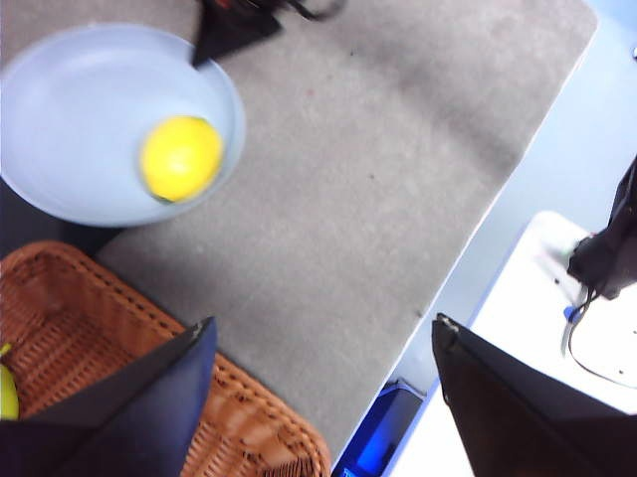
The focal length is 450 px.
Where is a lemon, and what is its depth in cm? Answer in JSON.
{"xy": [180, 158], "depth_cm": 41.8}
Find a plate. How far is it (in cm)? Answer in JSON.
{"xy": [81, 110], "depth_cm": 46.8}
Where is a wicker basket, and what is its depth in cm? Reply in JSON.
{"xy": [91, 339], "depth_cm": 38.0}
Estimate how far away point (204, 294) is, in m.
0.420
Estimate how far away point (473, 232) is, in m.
0.497
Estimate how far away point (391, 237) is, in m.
0.479
